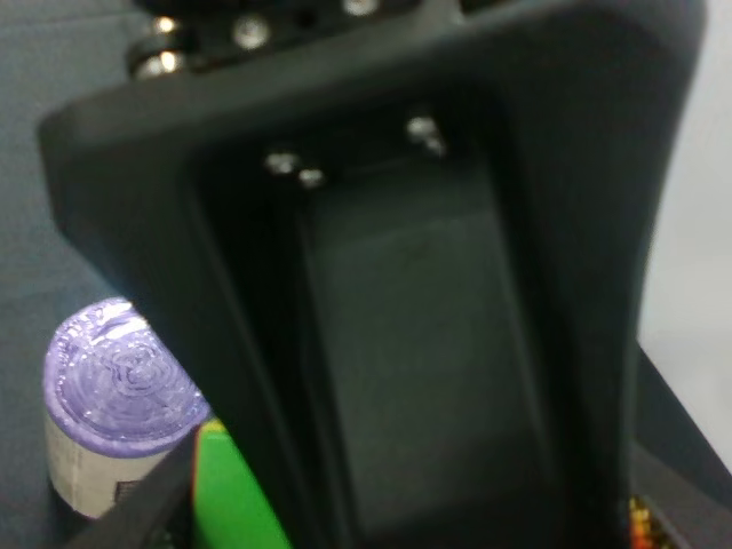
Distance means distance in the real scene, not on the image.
The direct distance between pixel (42, 205) and pixel (158, 432) works out to 218 mm.
In camera coordinates, pixel (658, 405) has a depth of 490 mm.
Pixel (729, 359) and pixel (658, 405) sit about 58 mm from each other.
Judging by eye, pixel (158, 432) is 252 mm from the camera.
From where the picture was taken, pixel (729, 359) is about 459 mm away.
